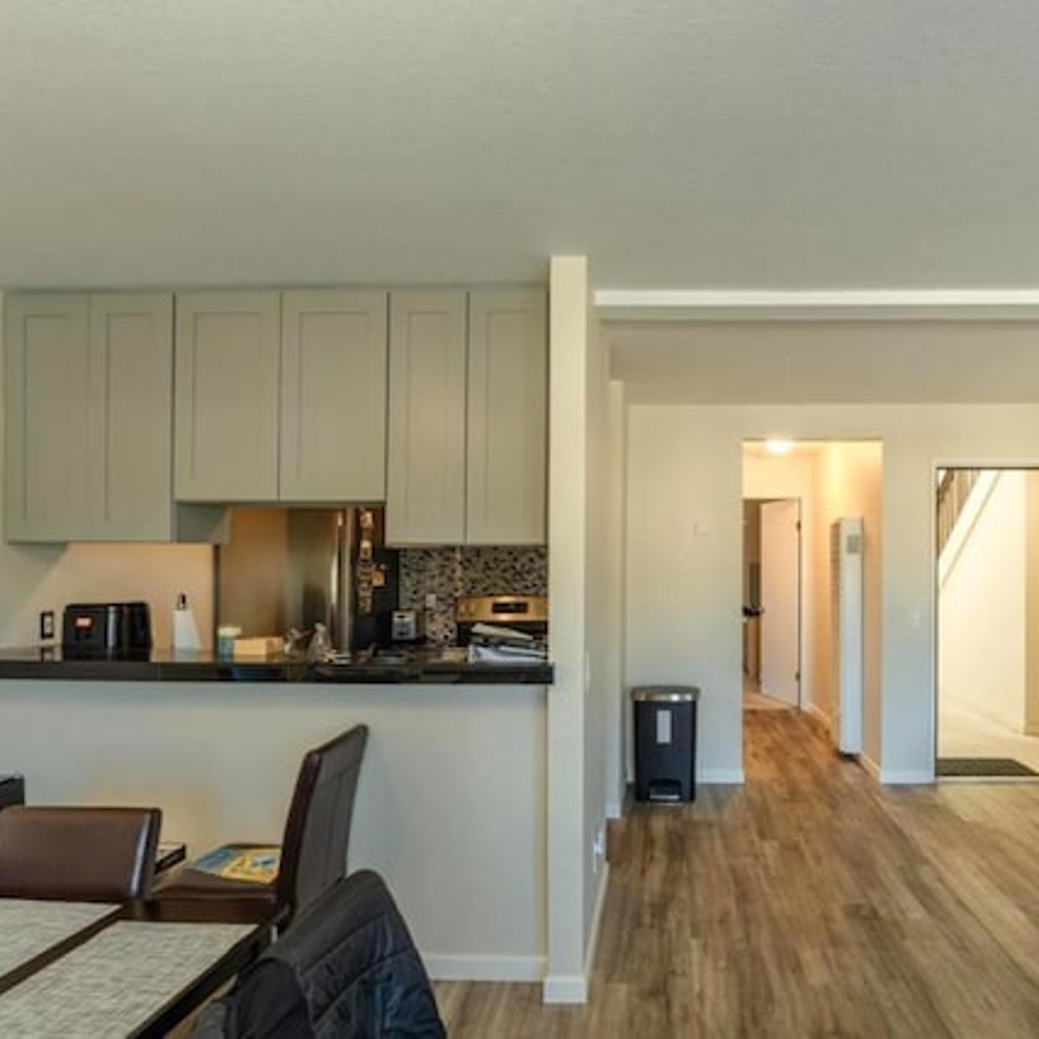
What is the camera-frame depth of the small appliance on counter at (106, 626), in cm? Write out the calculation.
Edge pixels: (60, 631), (152, 630)
Real span across the view ≈ 34.7 cm
Span in the image = √((152 − 60)² + (631 − 630)²) = 92 px
Focal length ≈ 830 px
Distance from the camera = focal length × real span ÷ span in the image = 830 × 34.7 ÷ 92 = 313.1 cm
